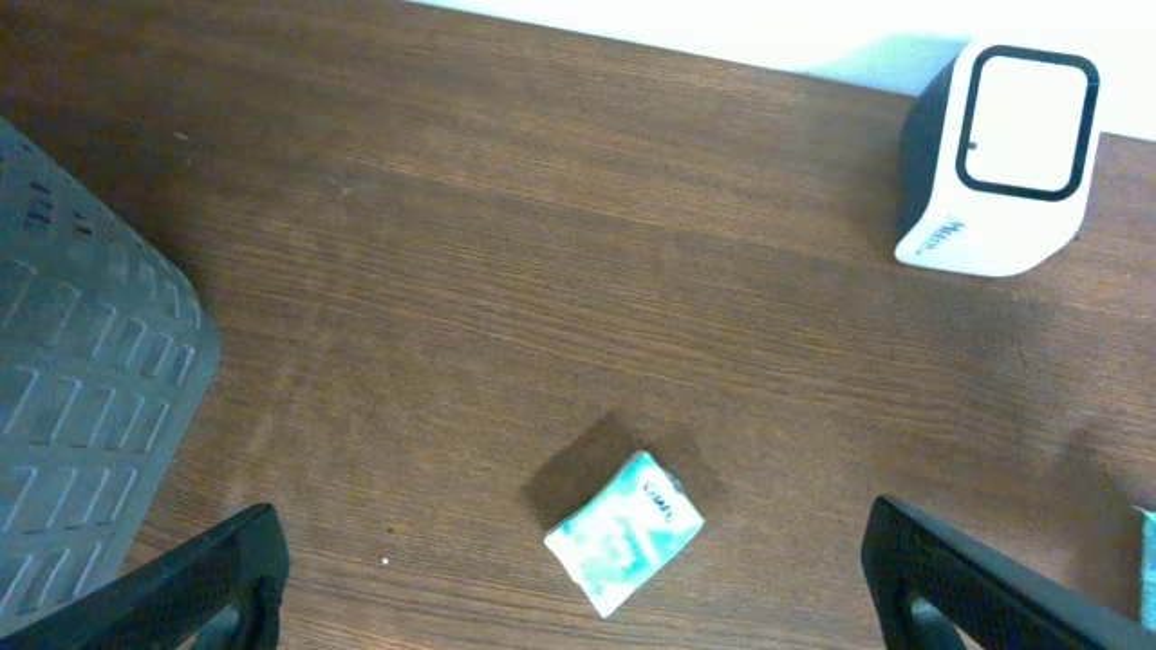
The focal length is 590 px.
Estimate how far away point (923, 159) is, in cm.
37.7
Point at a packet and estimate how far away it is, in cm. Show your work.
Position in the image: (625, 531)
Opposite edges: (573, 580), (679, 482)
Size in pixels = sqrt((679 - 573)^2 + (580 - 482)^2) = 144 px
Physical size ≈ 7.8 cm
Depth = focal length * physical size / size in pixels = 590 * 7.8 / 144 = 32.0 cm
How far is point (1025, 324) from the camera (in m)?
0.395
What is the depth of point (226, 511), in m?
0.339
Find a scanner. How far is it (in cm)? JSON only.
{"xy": [1001, 159], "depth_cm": 34.7}
